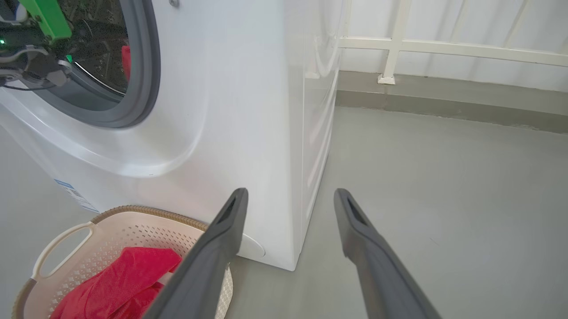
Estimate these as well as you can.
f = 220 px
distance from camera to the white railing near (399,44)? Answer in a sentence.
=> In camera coordinates, the white railing near (399,44) has a depth of 77.3 cm.
Can you tell how far the spot at pixel (183,12) is from the camera? Tell me briefly.
=> The depth of the spot at pixel (183,12) is 16.5 cm.
What depth does the camera see the spot at pixel (138,99) at? Answer in a sentence.
=> The distance between the lens and the spot at pixel (138,99) is 24.2 cm.
Say which is more distant from the camera: the spot at pixel (462,219) or the basket near (133,226). Answer in a sentence.
=> Of the spot at pixel (462,219) and the basket near (133,226), the camera is farther from the spot at pixel (462,219).
The spot at pixel (285,119) or the spot at pixel (518,284): which one is farther away from the camera? Answer in a sentence.
=> Between the spot at pixel (285,119) and the spot at pixel (518,284), the more distant from the lens is the spot at pixel (518,284).
camera to the spot at pixel (506,297) distance pls
Answer in a sentence.
=> The spot at pixel (506,297) is at a depth of 35.3 cm.
Could you tell me how far apart the white railing near (399,44) and the basket near (133,226) really are? Answer in a sentence.
=> A string stretched from the white railing near (399,44) to the basket near (133,226) would measure 96.4 cm.
From the spot at pixel (169,33), how far is the spot at pixel (138,99)? Answer in a sentence.
=> The segment joining the spot at pixel (169,33) and the spot at pixel (138,99) has a length of 9.8 cm.
